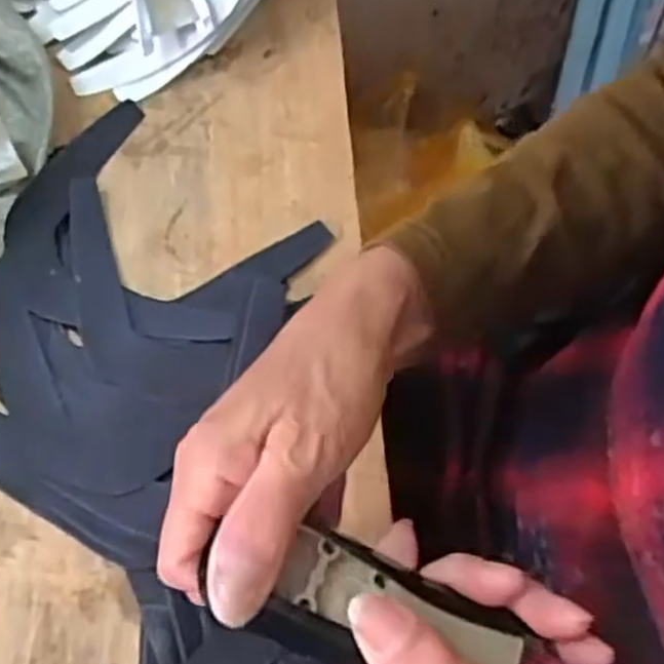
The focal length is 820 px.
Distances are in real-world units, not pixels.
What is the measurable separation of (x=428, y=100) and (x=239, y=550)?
1.111 m

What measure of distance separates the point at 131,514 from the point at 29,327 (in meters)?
0.117

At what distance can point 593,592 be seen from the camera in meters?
0.334

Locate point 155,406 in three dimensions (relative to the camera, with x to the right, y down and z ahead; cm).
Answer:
(-9.2, 3.9, 41.9)

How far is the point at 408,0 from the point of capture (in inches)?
42.63

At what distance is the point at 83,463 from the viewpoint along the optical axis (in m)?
0.404

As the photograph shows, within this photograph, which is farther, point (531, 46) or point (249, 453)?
point (531, 46)

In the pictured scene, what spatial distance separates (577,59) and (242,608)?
866 mm

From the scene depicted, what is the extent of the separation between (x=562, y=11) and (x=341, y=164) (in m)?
0.808

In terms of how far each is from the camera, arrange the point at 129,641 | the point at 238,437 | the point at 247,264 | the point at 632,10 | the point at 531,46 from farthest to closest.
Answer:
1. the point at 531,46
2. the point at 632,10
3. the point at 247,264
4. the point at 129,641
5. the point at 238,437

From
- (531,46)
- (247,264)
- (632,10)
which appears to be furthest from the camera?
(531,46)

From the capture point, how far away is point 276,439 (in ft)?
0.905

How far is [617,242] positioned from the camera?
369 mm

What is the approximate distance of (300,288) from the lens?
1.500 ft

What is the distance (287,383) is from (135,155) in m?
0.252

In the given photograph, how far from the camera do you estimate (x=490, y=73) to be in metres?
1.250

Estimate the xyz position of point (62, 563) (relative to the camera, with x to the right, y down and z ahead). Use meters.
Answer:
(-0.133, 0.114, 0.390)

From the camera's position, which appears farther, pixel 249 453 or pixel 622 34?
pixel 622 34

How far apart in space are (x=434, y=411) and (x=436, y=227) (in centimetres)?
19.7

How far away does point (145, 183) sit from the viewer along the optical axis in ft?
1.559

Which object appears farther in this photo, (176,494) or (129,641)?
(129,641)

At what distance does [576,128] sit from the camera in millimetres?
382

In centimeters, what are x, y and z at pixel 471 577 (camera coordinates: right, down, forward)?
(4.5, 8.2, 28.7)
